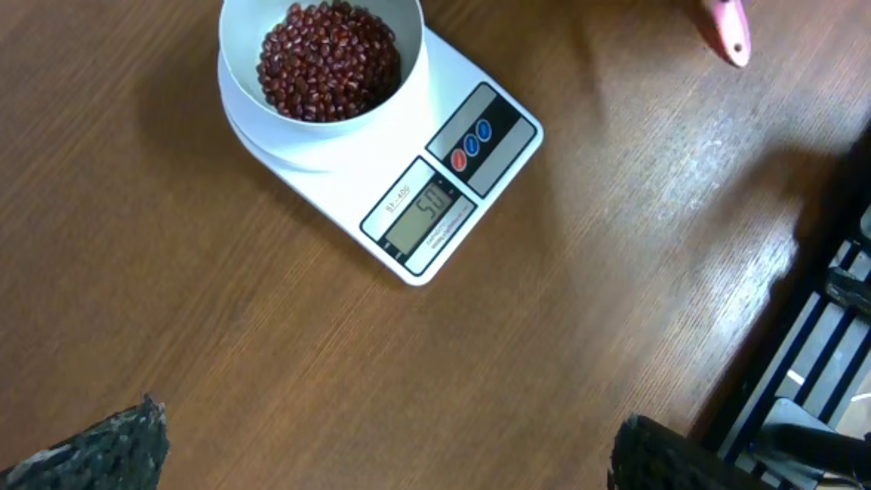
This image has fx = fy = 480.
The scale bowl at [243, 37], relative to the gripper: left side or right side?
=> Left.
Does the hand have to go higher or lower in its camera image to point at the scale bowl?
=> Up.
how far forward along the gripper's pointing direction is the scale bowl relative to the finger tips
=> Approx. 261 millimetres.
